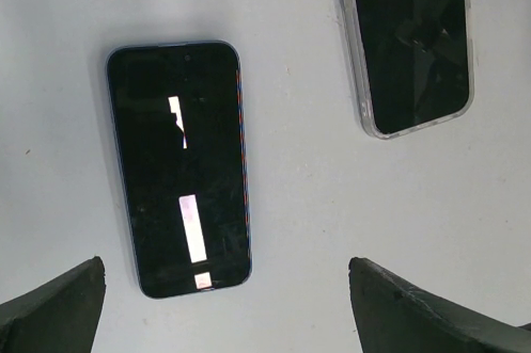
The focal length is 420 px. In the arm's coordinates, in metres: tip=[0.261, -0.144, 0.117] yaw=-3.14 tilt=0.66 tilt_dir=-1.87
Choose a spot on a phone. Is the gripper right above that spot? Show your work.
Phone: at (175, 94)
Going straight down, the gripper lands at: (188, 206)
Error right in the image ~ -0.005 m
Error up in the image ~ 0.064 m
Image right, in the arm's axes = (cos(yaw), sin(yaw)) = (cos(-3.14), sin(-3.14)) = (-1.000, -0.002)
Image up, in the arm's axes = (-sin(yaw), cos(yaw)) = (0.002, -1.000)
Move = error right * image right + error up * image up = -0.005 * (-1.000, -0.002) + 0.064 * (0.002, -1.000) = (0.005, -0.064) m
Goal = tip + move = (0.261, -0.144) + (0.005, -0.064) = (0.266, -0.208) m
Distance to move = sqrt(0.005**2 + (-0.064)**2) = 0.064 m
Lined up (within 0.02 m)? 0.064 >= 0.02, so no
